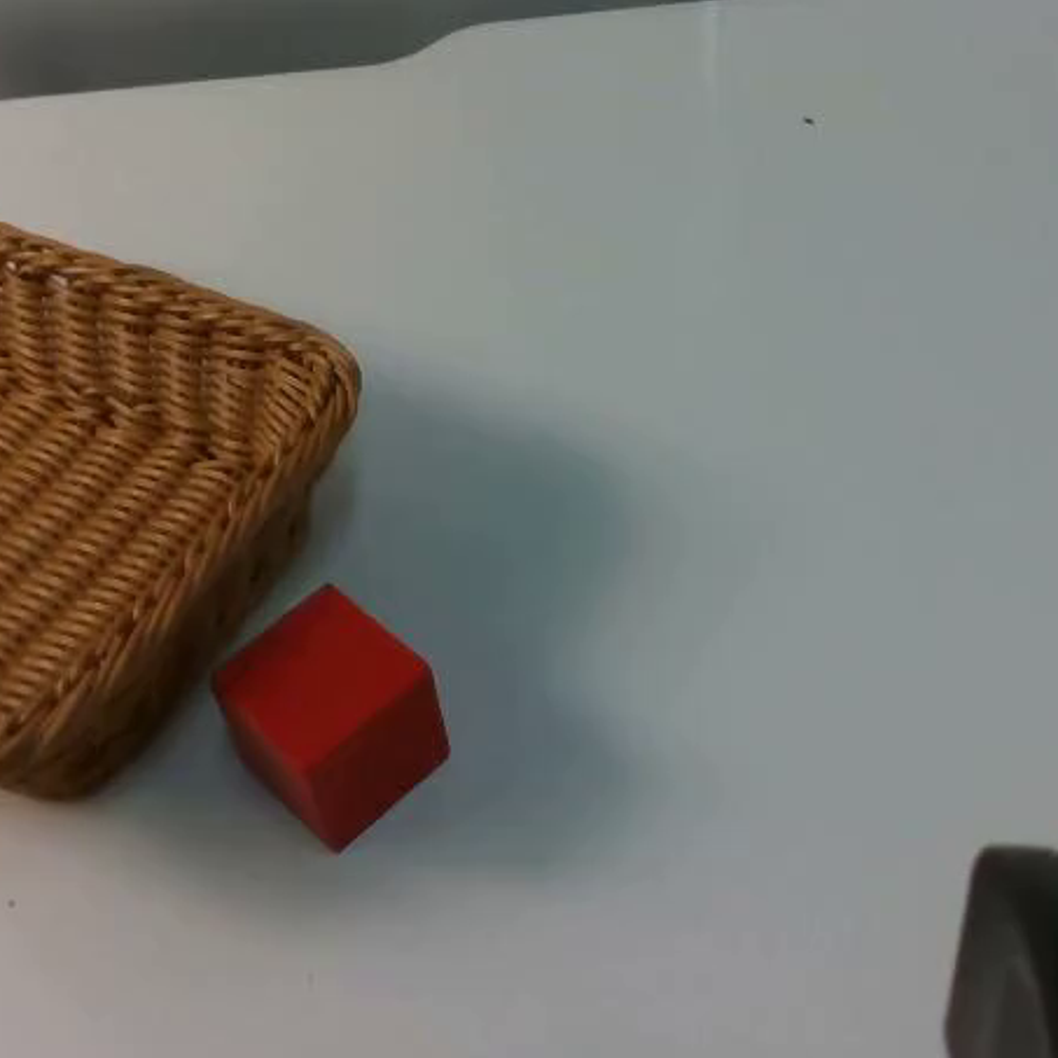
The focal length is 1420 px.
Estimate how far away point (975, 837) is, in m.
0.425
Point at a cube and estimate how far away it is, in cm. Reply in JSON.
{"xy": [332, 713], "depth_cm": 41.0}
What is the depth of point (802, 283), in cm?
59.2
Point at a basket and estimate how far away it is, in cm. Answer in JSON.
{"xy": [15, 524], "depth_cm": 53.7}
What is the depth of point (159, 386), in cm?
54.5
